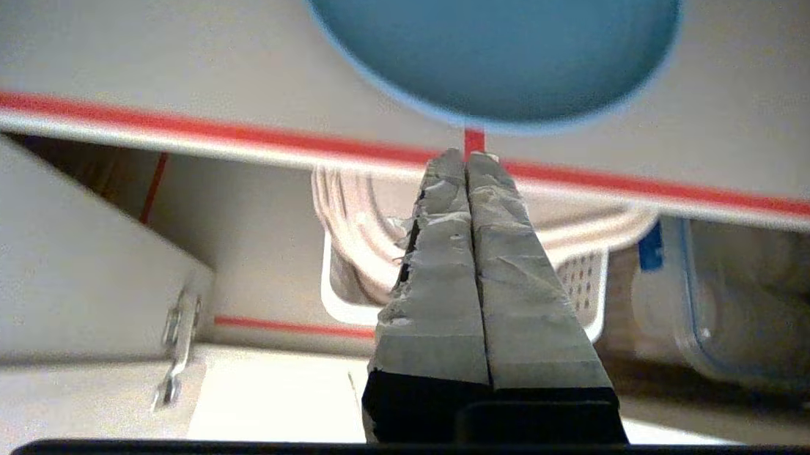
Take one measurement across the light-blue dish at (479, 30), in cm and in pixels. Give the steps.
Physical size ≈ 17.5 cm
Edge pixels: (325, 30), (676, 30)
Size in the image = 676 - 325 = 351 px
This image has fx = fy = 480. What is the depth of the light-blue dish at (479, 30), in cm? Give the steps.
Depth = focal length × physical size / size in the image = 480 × 17.5 / 351 = 23.9 cm
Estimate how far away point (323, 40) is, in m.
0.230
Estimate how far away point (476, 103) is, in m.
0.226
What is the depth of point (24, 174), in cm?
23.6
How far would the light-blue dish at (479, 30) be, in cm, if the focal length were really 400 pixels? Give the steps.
Depth = focal length × physical size / size in the image = 400 × 17.5 / 351 = 19.9 cm
